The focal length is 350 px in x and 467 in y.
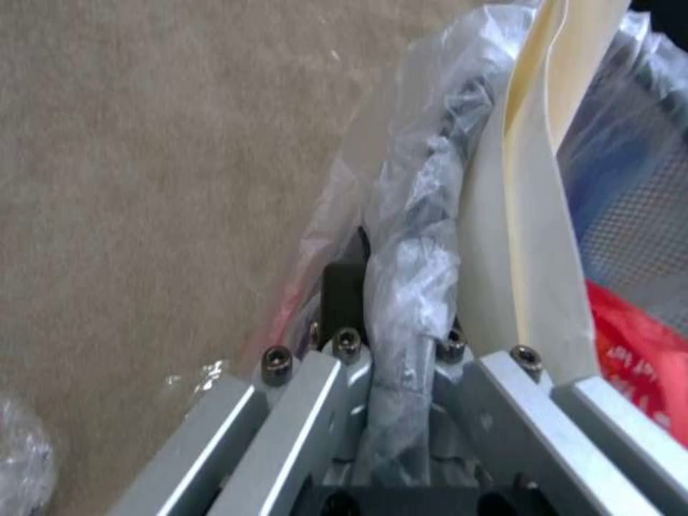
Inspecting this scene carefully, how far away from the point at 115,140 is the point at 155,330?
0.21m

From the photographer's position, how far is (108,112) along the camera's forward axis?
47.9 centimetres

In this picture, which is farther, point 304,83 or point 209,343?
point 304,83

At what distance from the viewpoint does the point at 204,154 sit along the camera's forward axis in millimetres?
520

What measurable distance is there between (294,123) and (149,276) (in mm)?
307

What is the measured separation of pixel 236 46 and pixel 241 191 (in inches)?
8.99

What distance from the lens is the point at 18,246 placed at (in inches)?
15.18

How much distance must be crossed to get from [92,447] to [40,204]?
22.1 cm

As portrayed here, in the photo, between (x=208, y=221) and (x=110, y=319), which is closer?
(x=110, y=319)

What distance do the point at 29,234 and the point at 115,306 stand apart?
108 millimetres

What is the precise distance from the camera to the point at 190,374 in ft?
1.37

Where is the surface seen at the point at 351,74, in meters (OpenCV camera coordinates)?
(0.018, -0.293, 0.749)

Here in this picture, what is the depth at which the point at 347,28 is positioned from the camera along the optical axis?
0.80m

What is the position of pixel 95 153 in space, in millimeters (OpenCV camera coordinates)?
(-322, -102, 453)

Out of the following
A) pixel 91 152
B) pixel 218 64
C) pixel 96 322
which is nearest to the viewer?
pixel 96 322

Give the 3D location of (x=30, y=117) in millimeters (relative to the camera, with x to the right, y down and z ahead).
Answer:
(-390, -131, 435)

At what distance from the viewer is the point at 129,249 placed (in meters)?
0.43

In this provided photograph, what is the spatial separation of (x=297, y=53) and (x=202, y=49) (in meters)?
0.18

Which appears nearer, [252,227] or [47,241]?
[47,241]

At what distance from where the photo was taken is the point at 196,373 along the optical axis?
42.1 centimetres

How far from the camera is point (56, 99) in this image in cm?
45.5

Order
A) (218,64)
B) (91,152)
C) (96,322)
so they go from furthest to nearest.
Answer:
(218,64) > (91,152) > (96,322)

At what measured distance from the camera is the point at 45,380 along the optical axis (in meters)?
0.36
